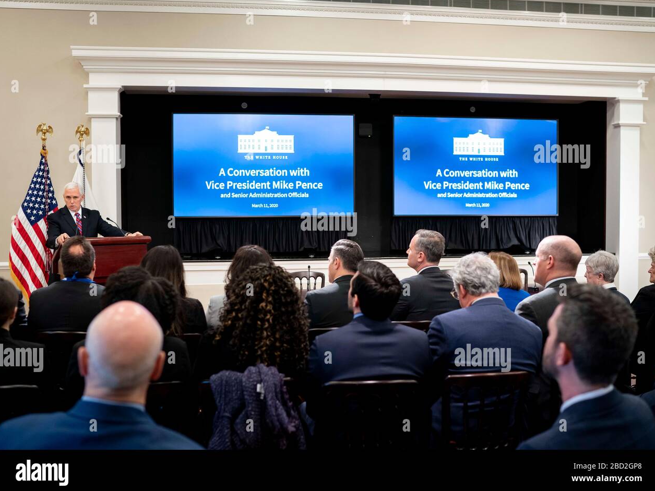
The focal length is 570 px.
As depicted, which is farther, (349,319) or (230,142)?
(230,142)

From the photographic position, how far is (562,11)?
7387mm

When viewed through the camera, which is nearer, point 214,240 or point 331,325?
point 331,325

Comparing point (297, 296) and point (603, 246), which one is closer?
point (297, 296)

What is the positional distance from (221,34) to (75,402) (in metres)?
5.53

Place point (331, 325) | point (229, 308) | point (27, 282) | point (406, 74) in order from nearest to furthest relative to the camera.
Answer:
point (229, 308), point (331, 325), point (27, 282), point (406, 74)

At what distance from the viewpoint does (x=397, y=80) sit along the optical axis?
7.08 m

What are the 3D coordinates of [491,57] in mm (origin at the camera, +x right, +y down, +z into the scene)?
(2066, -2367, 7200)

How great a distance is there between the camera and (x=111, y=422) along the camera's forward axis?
1185 millimetres

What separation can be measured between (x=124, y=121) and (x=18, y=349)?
573cm

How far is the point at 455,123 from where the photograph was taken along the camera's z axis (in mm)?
7765

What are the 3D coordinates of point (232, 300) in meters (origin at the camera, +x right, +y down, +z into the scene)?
(-0.37, 0.21, 2.21)

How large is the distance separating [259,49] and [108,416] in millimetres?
6196

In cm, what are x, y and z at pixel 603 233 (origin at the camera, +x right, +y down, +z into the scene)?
(387, -17, 803)

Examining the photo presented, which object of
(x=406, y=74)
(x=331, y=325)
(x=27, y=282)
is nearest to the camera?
(x=331, y=325)

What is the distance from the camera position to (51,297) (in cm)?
298

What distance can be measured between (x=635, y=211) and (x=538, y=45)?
256cm

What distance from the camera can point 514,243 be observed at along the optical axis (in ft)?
26.3

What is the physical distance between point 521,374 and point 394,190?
5.71 metres

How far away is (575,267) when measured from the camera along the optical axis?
3188 millimetres

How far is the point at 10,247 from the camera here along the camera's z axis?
6309 mm

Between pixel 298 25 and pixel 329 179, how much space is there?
1.93 meters
